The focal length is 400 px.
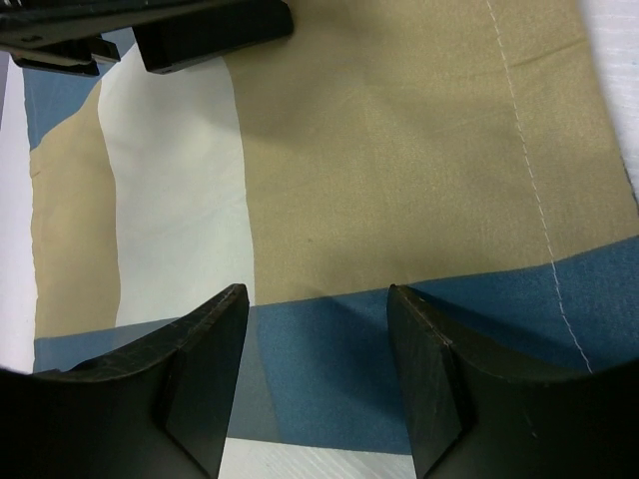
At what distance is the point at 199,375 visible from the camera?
92 mm

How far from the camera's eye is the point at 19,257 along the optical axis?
1.397ft

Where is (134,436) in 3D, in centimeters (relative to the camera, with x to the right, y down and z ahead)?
(-2.9, 3.2, 6.2)

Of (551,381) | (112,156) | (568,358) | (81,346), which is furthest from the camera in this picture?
(81,346)

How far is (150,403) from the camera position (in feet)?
0.219

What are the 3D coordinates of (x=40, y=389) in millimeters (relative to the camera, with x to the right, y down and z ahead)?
(-31, 17, 44)

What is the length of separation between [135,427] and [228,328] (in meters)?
0.057

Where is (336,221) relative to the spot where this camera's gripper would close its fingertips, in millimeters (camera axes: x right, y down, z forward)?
(9, -28, 20)

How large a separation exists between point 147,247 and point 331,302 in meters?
0.146

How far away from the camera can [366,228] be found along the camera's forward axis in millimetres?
160

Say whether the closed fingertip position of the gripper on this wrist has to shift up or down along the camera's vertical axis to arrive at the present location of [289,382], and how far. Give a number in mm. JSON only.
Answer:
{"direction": "down", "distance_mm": 47}

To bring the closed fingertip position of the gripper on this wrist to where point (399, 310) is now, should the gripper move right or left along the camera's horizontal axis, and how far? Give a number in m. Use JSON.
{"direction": "right", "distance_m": 0.027}

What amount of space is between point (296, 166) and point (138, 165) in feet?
0.445

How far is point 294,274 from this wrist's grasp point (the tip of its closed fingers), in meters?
0.036

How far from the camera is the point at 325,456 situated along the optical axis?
171mm

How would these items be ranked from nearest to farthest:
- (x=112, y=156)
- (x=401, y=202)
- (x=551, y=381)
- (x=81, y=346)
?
(x=551, y=381) → (x=401, y=202) → (x=112, y=156) → (x=81, y=346)

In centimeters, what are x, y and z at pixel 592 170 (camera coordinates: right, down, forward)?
(8.2, -2.0, 11.5)

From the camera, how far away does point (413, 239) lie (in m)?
0.148

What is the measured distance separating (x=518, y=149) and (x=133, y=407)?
128mm

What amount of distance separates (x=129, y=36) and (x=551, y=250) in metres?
0.298

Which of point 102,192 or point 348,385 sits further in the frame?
point 102,192

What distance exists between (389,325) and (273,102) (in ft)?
0.391

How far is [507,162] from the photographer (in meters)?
0.129

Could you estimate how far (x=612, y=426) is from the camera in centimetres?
3.9

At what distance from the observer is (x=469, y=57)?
0.136m

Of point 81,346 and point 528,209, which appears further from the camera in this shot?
point 81,346

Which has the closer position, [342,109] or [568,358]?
[568,358]
